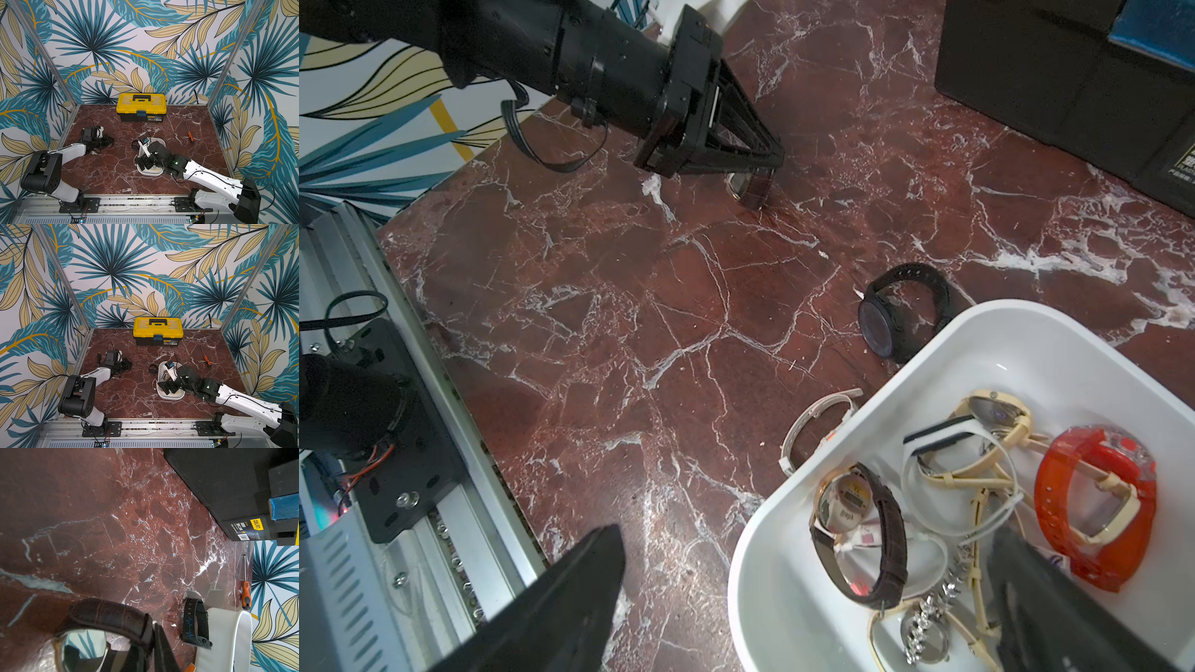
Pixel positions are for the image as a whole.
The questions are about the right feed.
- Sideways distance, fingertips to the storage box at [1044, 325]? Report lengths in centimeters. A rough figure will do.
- right 15 cm
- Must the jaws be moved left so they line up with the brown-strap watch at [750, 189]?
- yes
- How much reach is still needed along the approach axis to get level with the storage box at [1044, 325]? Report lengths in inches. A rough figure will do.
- about 6 in
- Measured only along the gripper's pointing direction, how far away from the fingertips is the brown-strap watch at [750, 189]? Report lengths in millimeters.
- about 281 mm
